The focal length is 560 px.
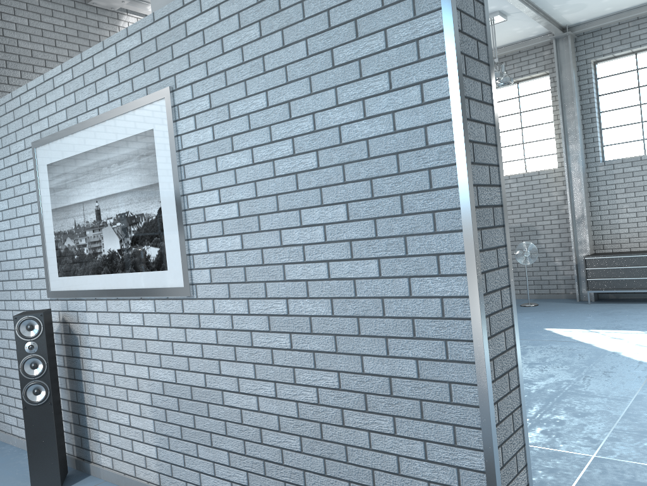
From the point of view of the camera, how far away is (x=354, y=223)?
208cm

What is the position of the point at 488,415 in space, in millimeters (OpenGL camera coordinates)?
(528, -552, -1797)

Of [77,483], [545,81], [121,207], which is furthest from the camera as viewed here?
[545,81]

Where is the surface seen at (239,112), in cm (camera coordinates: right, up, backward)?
(-36, 56, -242)

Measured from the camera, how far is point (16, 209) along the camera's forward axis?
3870mm

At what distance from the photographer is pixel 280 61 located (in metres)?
2.25

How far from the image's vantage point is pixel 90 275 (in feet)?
10.8

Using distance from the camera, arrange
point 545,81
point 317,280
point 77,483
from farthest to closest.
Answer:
point 545,81 → point 77,483 → point 317,280

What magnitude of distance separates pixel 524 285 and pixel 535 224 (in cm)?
99

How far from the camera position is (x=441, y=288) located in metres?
1.88

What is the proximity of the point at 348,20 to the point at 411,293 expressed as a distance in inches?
39.7

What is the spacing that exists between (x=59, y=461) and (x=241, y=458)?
1392 millimetres

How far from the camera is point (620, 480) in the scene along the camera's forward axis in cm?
274

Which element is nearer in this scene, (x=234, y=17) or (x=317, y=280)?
(x=317, y=280)

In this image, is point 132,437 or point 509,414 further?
point 132,437

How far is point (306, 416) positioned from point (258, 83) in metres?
1.39

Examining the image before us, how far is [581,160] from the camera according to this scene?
26.5 ft

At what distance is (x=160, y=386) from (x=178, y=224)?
2.89 ft

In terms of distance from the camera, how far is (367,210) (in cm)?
204

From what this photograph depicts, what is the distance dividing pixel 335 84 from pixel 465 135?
1.84ft

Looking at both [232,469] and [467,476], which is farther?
[232,469]

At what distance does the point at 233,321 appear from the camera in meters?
2.54

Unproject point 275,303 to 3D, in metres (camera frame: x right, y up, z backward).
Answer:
(-0.20, -0.25, -2.37)
